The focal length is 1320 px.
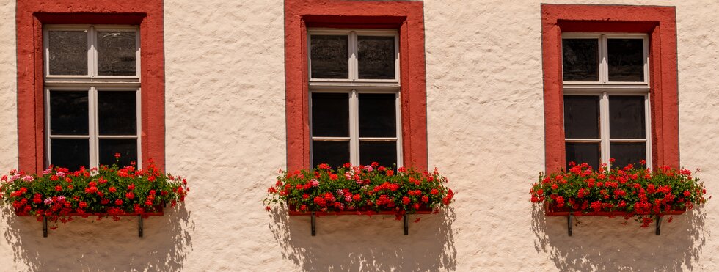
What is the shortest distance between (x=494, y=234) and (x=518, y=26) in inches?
74.7

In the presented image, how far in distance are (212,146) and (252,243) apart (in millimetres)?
908

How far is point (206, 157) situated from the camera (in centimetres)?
1145

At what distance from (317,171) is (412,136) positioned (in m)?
0.94

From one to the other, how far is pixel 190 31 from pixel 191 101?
24.4 inches

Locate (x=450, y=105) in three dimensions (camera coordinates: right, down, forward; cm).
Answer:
(81, -27, 1177)

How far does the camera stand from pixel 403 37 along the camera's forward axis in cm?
1188

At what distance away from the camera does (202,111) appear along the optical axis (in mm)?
11500

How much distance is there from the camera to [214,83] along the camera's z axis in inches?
454

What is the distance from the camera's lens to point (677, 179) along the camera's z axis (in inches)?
456

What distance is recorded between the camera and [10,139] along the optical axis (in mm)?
11281

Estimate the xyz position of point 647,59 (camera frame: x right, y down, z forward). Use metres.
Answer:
(2.68, -0.71, 12.30)

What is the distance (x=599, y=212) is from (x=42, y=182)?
15.7 ft

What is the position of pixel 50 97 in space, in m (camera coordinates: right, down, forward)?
(-2.72, -0.34, 11.61)

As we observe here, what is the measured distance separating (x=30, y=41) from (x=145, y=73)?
1022 millimetres

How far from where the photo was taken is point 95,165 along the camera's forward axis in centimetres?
1154

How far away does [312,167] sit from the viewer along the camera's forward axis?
1181 centimetres

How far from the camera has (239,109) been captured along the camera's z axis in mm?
11539
